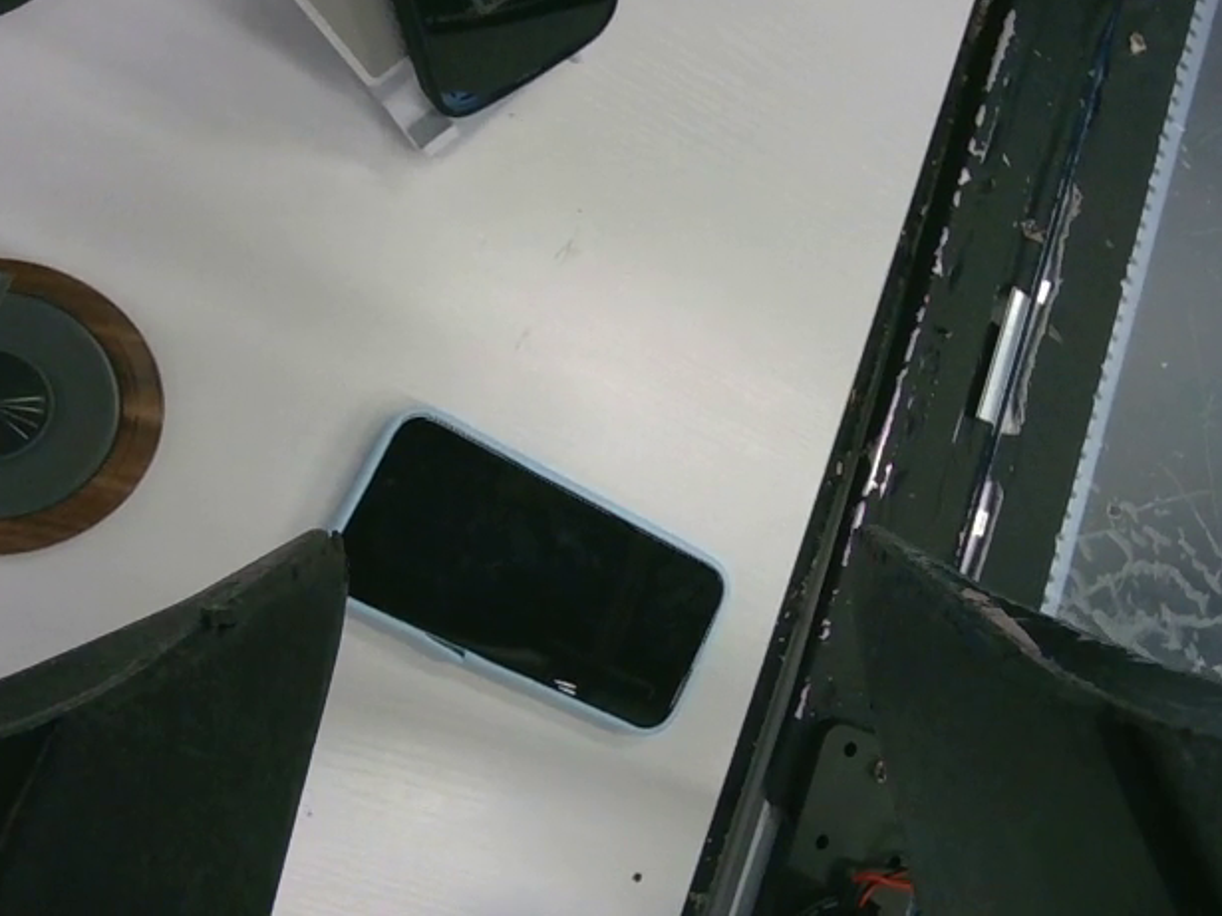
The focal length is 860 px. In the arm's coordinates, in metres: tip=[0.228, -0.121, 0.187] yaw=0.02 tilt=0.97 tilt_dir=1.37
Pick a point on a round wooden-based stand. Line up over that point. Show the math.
Round wooden-based stand: pixel (38, 418)
Going straight down, the gripper lands at: (454, 519)
Gap right in the image ≈ -0.130 m
Gap up in the image ≈ 0.034 m
Image right, in the arm's axes = (cos(yaw), sin(yaw)) = (cos(0.02), sin(0.02)) = (1.000, 0.020)
Image up, in the arm's axes = (-sin(yaw), cos(yaw)) = (-0.020, 1.000)
Move = gap right · image right + gap up · image up = -0.130 · (1.000, 0.020) + 0.034 · (-0.020, 1.000) = (-0.131, 0.031) m
Goal = tip + move = (0.228, -0.121) + (-0.131, 0.031) = (0.097, -0.090) m
Length of the move = √((-0.131)² + 0.031²) = 0.135 m
Lined up already (within 0.02 m)? 0.135 ≥ 0.02, so no
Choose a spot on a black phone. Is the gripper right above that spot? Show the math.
Black phone: pixel (507, 569)
Going straight down, the gripper lands at: (454, 519)
Gap right in the image ≈ 0.020 m
Gap up in the image ≈ -0.018 m
Image right, in the arm's axes = (cos(yaw), sin(yaw)) = (cos(0.02), sin(0.02)) = (1.000, 0.020)
Image up, in the arm's axes = (-sin(yaw), cos(yaw)) = (-0.020, 1.000)
Move = gap right · image right + gap up · image up = 0.020 · (1.000, 0.020) + (-0.018) · (-0.020, 1.000) = (0.020, -0.018) m
Goal = tip + move = (0.228, -0.121) + (0.020, -0.018) = (0.248, -0.139) m
Length of the move = √(0.020² + (-0.018)²) = 0.027 m
Lined up (within 0.02 m)? 0.027 ≥ 0.02, so no
